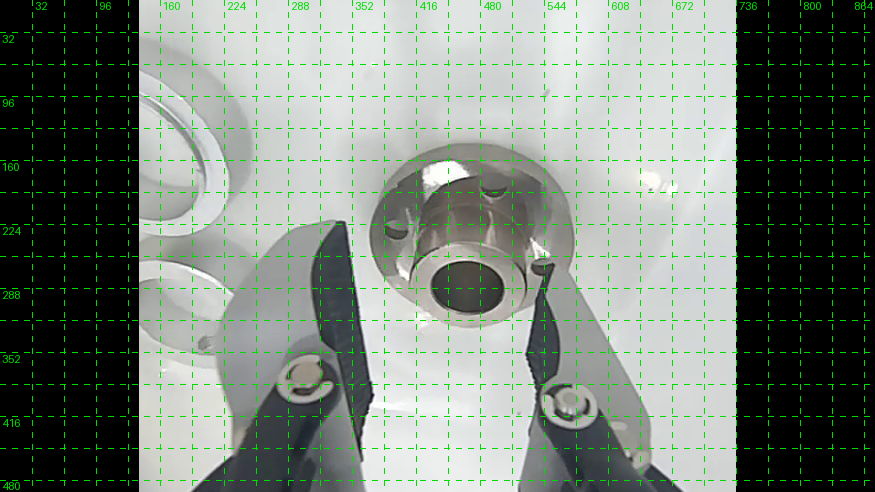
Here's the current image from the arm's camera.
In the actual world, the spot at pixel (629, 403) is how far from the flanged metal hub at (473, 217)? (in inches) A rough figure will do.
2 inches

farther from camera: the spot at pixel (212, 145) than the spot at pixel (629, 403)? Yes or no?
Yes

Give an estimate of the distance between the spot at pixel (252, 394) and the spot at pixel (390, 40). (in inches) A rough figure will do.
3 inches

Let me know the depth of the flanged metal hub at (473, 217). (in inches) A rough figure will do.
5 inches

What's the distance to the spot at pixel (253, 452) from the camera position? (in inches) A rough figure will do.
3 inches

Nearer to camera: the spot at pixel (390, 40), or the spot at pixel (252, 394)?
The spot at pixel (252, 394)

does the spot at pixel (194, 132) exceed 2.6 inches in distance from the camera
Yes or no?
Yes

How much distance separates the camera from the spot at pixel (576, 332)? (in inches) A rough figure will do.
4 inches

